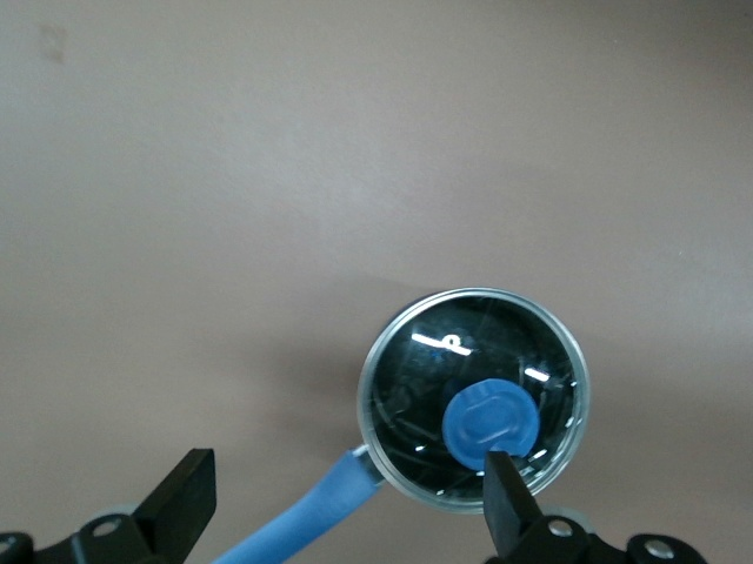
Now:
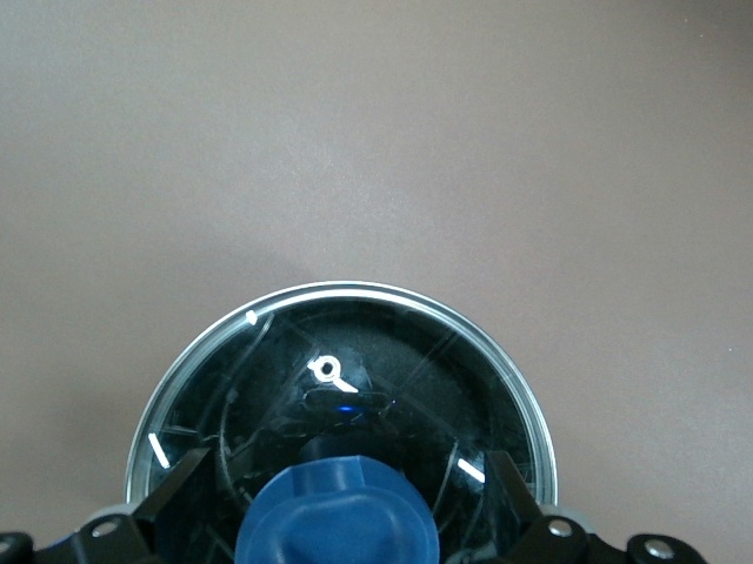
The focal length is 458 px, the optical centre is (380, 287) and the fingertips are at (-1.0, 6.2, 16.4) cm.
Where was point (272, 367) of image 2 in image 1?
[421, 349]
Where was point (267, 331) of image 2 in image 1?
[411, 331]
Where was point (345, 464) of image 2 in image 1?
[484, 384]
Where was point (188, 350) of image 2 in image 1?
[372, 353]
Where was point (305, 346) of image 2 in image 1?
[435, 332]
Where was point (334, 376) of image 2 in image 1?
[456, 345]
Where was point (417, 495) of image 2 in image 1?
[522, 390]
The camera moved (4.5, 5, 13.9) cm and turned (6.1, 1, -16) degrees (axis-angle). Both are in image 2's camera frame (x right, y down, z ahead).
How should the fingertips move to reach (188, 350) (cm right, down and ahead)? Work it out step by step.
Same point in image 1: (372, 353)
Lens distortion: small
With the camera's turn undone = (372, 353) rotated by (-6.1, -1, 16) degrees = (339, 397)
Disparity in x = 339 - 188 = 151 px
Pixels from centre = 339 - 380 = -41 px
Depth = (focal length × move right - pixels from centre × move ahead) / disparity = (458 × 4.5 - (-41) × 13.9) / 151 = (2061 - (-569.9)) / 151 = 2630.9 / 151 = 17.4 cm
Right of the camera = (x - centre x) × depth / focal length = (188 - 380) × 17.4 / 458 = -7.3 cm
Down from the camera = (y - centre y) × depth / focal length = (350 - 287) × 17.4 / 458 = 2.4 cm
From the fingertips = (right, down, depth) - fingertips = (-7.3, 2.4, 17.4) - (-1.0, 6.2, 16.4) = (-6.3, -3.8, 1.0) cm
Between the fingers? no
